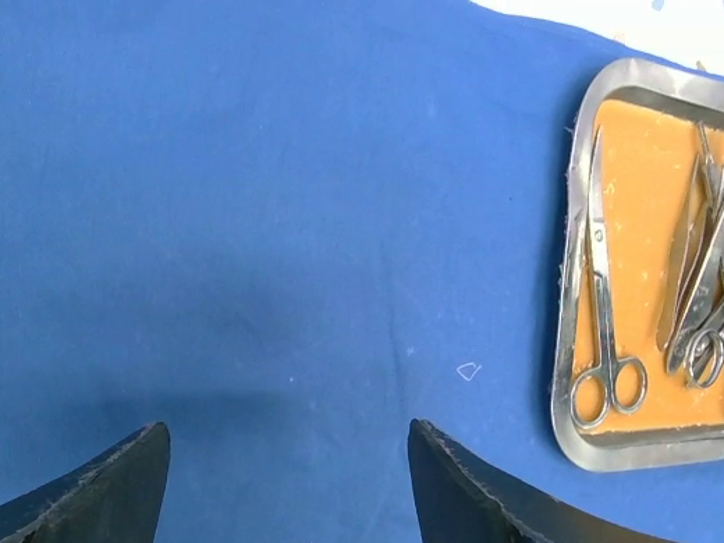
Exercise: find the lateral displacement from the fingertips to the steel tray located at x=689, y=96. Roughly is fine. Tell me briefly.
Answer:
About 19 centimeters to the right, I think.
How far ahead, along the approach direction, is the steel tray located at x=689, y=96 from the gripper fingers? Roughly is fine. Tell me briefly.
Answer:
18 centimeters from the fingertips.
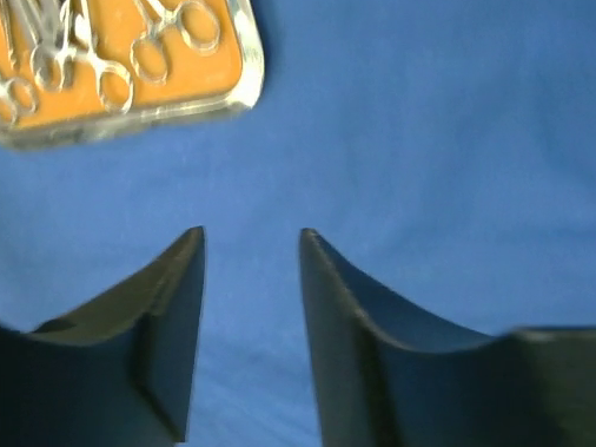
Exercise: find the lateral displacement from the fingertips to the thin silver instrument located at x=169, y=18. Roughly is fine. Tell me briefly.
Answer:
About 5 centimeters to the left, I think.
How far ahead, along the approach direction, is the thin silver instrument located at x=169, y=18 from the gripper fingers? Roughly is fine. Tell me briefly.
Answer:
15 centimeters from the fingertips.
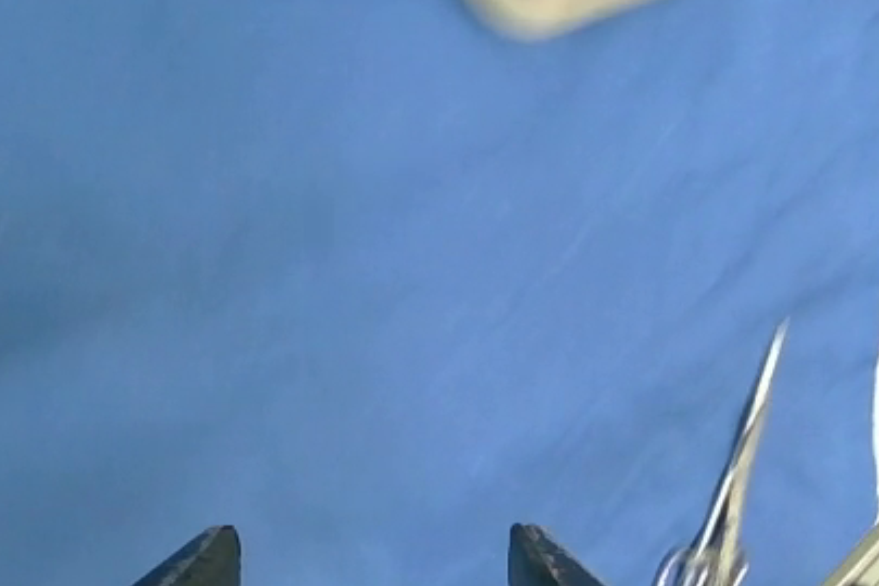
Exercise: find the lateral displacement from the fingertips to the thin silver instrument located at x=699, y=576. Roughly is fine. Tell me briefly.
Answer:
About 15 centimeters to the right, I think.
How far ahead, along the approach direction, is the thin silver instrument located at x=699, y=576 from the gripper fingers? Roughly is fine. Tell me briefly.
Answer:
14 centimeters from the fingertips.
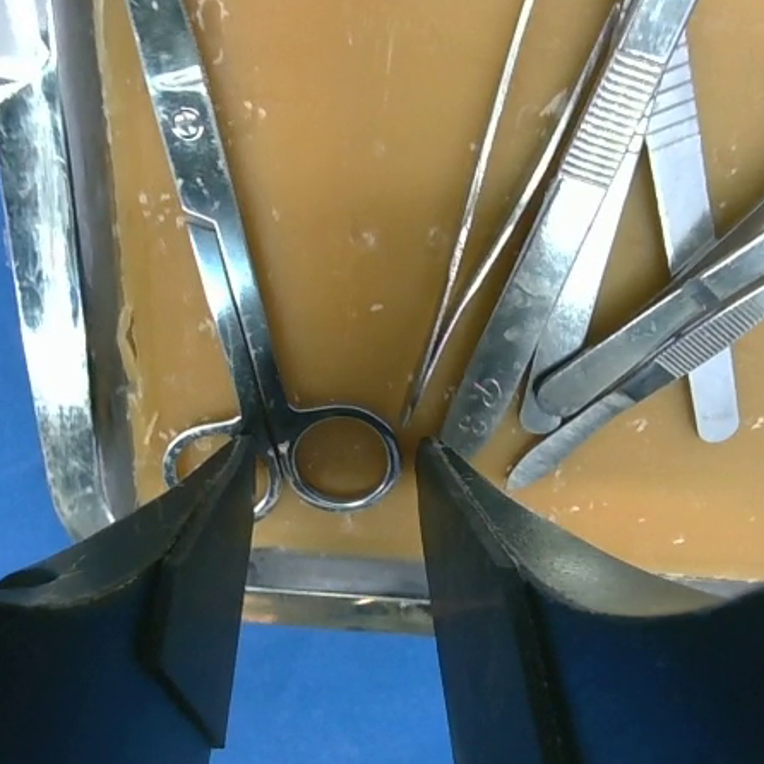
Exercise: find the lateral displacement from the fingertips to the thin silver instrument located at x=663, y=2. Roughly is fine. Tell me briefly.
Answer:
About 5 centimeters to the right, I think.
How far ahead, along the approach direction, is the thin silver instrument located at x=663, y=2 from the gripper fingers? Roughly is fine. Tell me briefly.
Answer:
3 centimeters from the fingertips.
